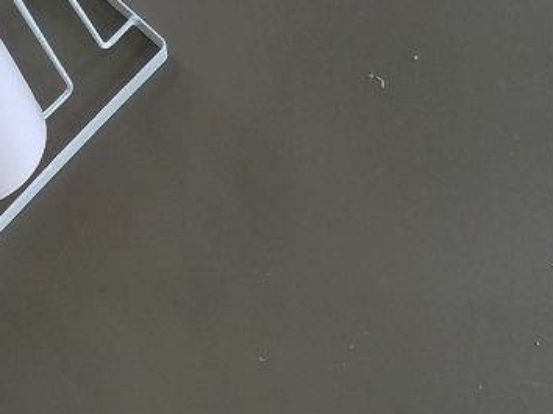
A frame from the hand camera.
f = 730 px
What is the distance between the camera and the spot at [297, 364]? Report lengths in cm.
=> Around 40.4 centimetres.
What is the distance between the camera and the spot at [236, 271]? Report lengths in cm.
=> Around 41.2 centimetres.
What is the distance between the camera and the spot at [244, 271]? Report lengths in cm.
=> Around 41.3 centimetres.
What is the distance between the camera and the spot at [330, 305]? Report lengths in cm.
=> Around 41.3 centimetres.
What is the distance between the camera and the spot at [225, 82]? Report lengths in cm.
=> Around 43.7 centimetres.
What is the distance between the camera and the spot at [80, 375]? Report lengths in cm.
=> Around 39.1 centimetres.
